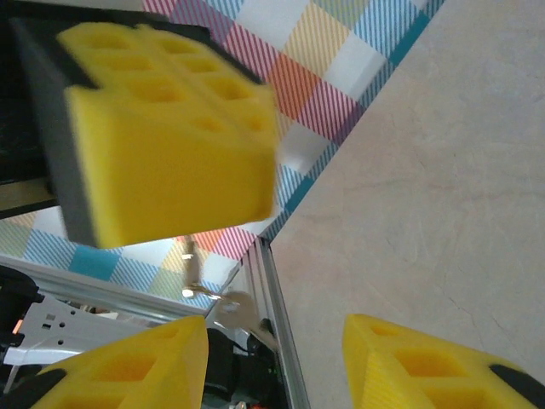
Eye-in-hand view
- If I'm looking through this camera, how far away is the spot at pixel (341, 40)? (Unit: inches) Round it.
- Maybe 22in.
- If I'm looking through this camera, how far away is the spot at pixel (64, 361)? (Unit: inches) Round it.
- Maybe 3in.
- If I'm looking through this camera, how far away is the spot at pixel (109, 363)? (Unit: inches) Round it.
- Maybe 3in.
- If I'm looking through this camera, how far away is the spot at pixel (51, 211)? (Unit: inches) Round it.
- Maybe 25in.
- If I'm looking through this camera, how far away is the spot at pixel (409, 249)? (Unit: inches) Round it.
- Maybe 15in.
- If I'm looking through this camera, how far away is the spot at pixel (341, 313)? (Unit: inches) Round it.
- Maybe 17in.
